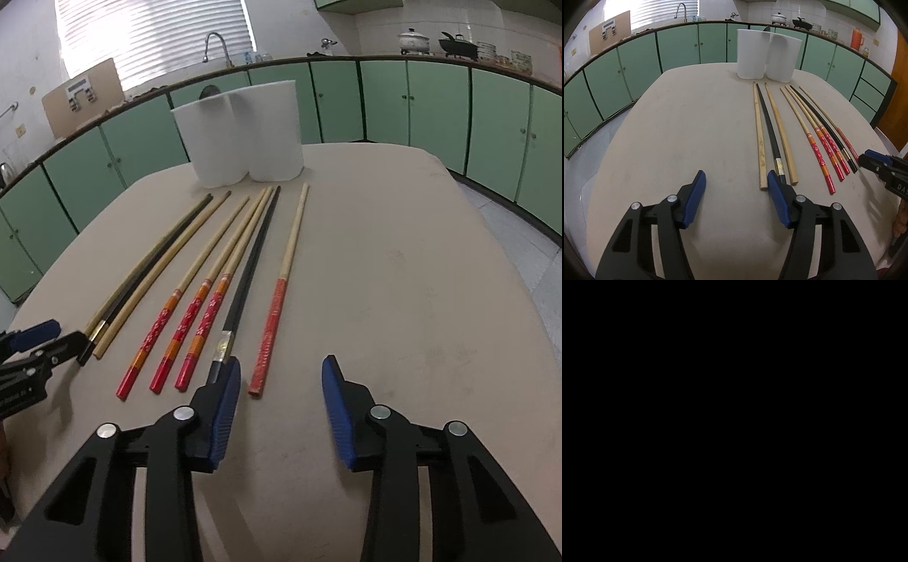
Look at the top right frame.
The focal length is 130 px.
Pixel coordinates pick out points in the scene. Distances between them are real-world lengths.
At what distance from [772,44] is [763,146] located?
0.784 ft

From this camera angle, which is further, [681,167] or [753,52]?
[753,52]

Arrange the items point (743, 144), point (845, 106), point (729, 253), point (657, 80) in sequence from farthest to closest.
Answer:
point (657, 80), point (845, 106), point (743, 144), point (729, 253)

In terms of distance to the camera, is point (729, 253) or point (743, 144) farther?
point (743, 144)

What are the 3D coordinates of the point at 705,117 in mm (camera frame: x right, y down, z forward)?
(-45, -34, 187)

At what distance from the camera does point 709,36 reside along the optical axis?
4.032ft

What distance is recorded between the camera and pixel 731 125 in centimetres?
17.6

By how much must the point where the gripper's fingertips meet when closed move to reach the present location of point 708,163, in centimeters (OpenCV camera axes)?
(-2.9, -1.1, 0.5)

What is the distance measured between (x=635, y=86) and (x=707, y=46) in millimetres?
980

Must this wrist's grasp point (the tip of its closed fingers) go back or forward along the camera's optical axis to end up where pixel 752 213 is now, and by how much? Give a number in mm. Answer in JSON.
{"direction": "back", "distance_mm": 29}

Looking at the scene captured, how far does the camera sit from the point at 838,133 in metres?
0.18

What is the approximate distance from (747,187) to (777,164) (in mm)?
41

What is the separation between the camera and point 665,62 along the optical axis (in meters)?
1.12

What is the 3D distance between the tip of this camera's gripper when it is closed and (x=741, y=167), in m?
0.01

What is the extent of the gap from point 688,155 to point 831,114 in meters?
0.27

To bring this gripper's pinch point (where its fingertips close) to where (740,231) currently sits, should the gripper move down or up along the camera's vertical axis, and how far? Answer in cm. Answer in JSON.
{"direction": "down", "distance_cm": 4.0}

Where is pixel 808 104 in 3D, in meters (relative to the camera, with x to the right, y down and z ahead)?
(0.142, -0.074, 0.229)

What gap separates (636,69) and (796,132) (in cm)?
153.2

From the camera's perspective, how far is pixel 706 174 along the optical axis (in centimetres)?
12.7

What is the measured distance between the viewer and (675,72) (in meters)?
0.34

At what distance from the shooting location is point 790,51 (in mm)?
232

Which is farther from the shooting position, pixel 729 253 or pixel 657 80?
pixel 657 80

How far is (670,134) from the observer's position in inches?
6.40

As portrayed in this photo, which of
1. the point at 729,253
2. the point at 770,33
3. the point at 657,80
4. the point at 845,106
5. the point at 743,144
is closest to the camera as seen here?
the point at 729,253

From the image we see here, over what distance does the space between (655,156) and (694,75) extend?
26.5 cm

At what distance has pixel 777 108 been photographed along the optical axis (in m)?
0.21

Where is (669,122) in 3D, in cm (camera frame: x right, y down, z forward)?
(-10.1, -2.9, 18.0)
